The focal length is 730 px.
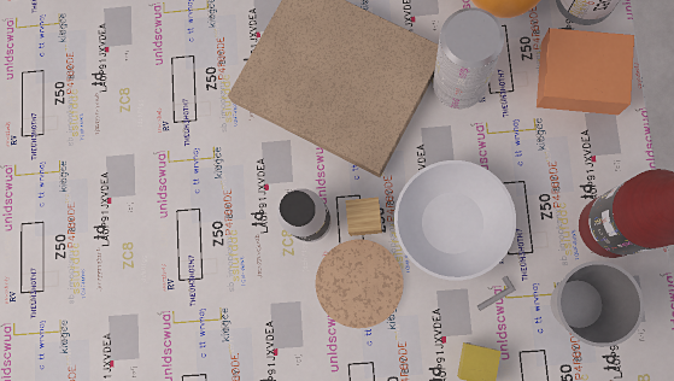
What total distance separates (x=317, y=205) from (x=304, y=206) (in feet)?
0.069

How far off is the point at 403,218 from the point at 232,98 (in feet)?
0.679

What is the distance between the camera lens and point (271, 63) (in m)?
0.727

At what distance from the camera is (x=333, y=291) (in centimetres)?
70.7

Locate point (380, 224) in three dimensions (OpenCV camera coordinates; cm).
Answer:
(4.1, 3.2, 68.6)

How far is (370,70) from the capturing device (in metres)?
0.717

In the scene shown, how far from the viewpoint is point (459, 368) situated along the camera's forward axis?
0.675 meters

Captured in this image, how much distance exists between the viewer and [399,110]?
27.88 inches

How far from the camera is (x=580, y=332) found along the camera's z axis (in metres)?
0.654

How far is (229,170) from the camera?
0.739m

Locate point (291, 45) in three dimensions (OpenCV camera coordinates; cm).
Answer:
(-4.6, -14.5, 72.8)

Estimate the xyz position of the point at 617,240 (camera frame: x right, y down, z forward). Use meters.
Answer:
(0.233, 0.042, 0.605)

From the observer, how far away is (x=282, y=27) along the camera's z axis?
732 millimetres

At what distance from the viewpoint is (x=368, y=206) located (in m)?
0.689
